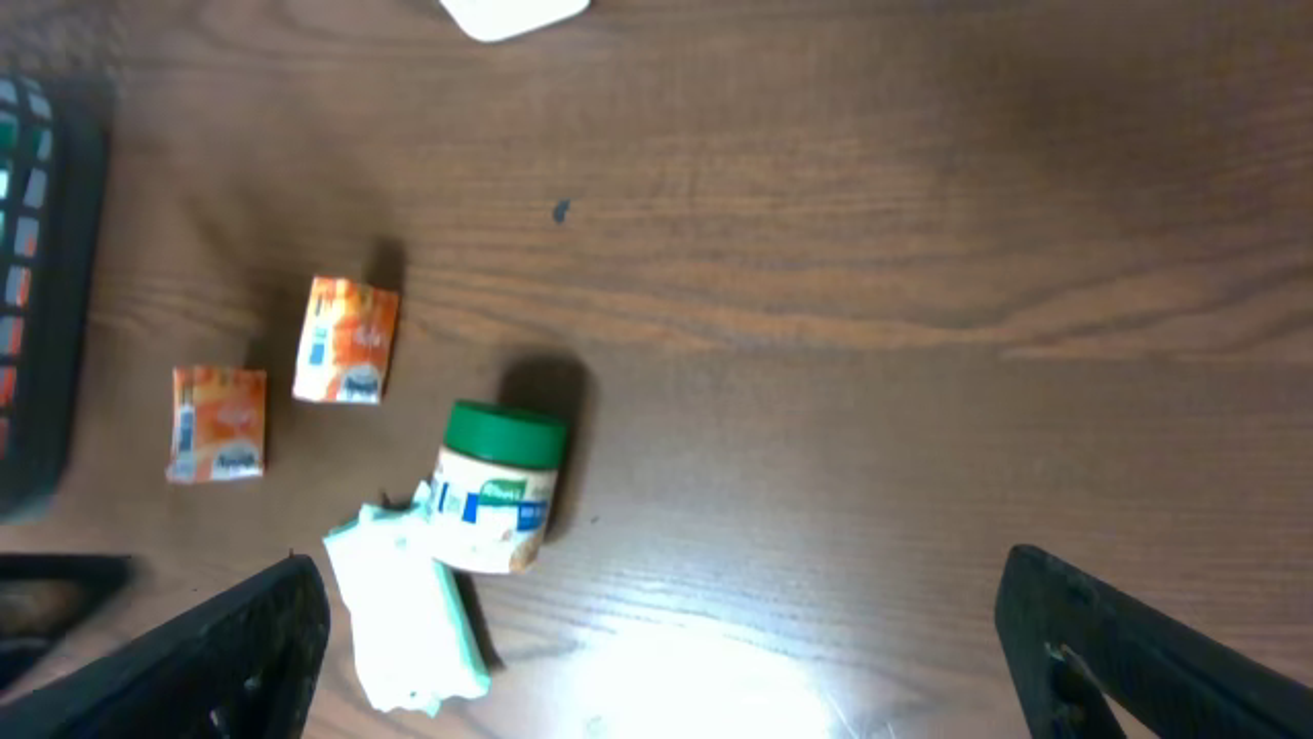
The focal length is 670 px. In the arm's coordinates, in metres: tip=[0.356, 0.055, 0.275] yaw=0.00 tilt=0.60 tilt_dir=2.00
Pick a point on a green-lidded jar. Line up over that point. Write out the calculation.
Green-lidded jar: at (503, 442)
Spot straight below the gripper: (794, 484)
Gap right in the image ~ -0.145 m
Gap up in the image ~ 0.023 m
Image right, in the arm's axes = (cos(yaw), sin(yaw)) = (cos(0.00), sin(0.00)) = (1.000, 0.000)
Image up, in the arm's axes = (-sin(yaw), cos(yaw)) = (0.000, 1.000)
Move = gap right * image right + gap up * image up = -0.145 * (1.000, 0.000) + 0.023 * (0.000, 1.000) = (-0.145, 0.023) m
New position = tip + move = (0.356, 0.055) + (-0.145, 0.023) = (0.211, 0.078) m
Length of the move = sqrt((-0.145)**2 + 0.023**2) = 0.147 m
Already lined up (within 0.02 m)? 0.147 >= 0.02, so no
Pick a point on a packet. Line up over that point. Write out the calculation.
Packet: at (343, 352)
Spot straight below the gripper: (794, 484)
Gap right in the image ~ -0.263 m
Gap up in the image ~ 0.076 m
Image right, in the arm's axes = (cos(yaw), sin(yaw)) = (cos(0.00), sin(0.00)) = (1.000, 0.000)
Image up, in the arm's axes = (-sin(yaw), cos(yaw)) = (0.000, 1.000)
Move = gap right * image right + gap up * image up = -0.263 * (1.000, 0.000) + 0.076 * (0.000, 1.000) = (-0.263, 0.076) m
New position = tip + move = (0.356, 0.055) + (-0.263, 0.076) = (0.093, 0.131) m
Length of the move = sqrt((-0.263)**2 + 0.076**2) = 0.274 m
Already lined up (within 0.02 m)? 0.274 >= 0.02, so no
